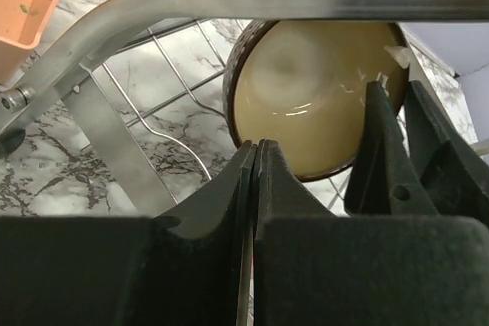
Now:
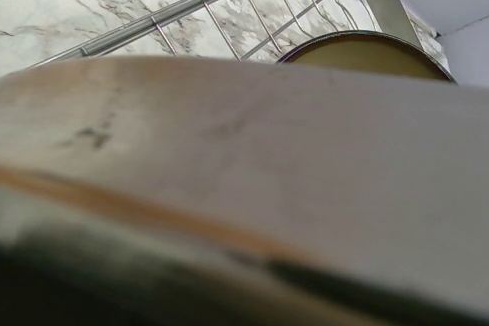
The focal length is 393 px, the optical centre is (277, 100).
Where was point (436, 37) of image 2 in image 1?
[454, 76]
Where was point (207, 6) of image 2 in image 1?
hidden
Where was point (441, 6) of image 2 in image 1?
[456, 46]
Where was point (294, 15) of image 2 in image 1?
hidden
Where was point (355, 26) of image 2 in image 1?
hidden
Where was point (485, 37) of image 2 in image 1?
out of view
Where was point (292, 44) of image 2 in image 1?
hidden
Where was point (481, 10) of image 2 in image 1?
out of view
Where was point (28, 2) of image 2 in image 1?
out of view
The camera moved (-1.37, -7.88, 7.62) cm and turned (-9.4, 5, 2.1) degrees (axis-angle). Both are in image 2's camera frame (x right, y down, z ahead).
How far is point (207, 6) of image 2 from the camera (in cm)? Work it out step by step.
In image 1: hidden, so can't triangulate
Depth ≈ 27.7 cm
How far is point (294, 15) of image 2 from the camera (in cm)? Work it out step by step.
In image 1: hidden, so can't triangulate
Depth ≈ 36.7 cm
